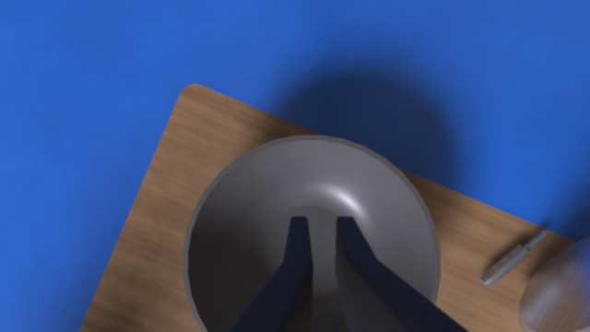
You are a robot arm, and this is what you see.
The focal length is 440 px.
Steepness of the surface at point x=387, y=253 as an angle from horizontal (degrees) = 44
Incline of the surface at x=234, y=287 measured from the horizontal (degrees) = 46
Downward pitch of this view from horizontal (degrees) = 87
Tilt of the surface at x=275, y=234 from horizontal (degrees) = 0
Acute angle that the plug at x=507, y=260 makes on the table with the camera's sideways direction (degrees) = 40
